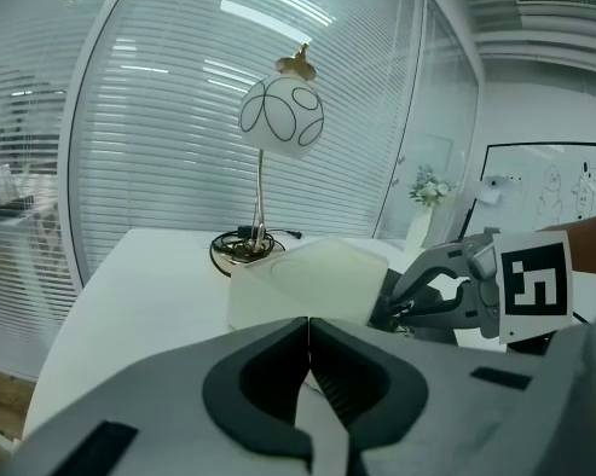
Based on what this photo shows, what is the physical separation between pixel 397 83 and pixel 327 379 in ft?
3.155

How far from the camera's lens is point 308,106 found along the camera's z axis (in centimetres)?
20.8

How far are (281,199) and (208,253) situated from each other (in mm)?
270

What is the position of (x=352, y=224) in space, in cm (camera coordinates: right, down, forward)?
(22.5, -5.7, 73.2)

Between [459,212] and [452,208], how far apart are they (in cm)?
7.7

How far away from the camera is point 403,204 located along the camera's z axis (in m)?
0.829

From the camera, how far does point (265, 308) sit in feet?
0.559

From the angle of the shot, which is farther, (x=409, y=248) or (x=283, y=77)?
(x=409, y=248)

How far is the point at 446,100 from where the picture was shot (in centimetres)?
73.9

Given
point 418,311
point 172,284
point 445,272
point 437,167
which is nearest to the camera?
point 445,272

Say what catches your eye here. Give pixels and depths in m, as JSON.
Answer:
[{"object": "white globe shade", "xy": [282, 115], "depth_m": 0.204}]

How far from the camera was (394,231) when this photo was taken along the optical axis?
87.9 centimetres

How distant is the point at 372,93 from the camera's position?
540mm

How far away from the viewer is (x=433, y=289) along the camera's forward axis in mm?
280

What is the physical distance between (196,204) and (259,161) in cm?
21.7

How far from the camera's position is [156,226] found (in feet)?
1.385

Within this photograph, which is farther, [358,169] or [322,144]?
[358,169]

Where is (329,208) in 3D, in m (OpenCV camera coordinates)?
(0.113, -0.107, 0.646)
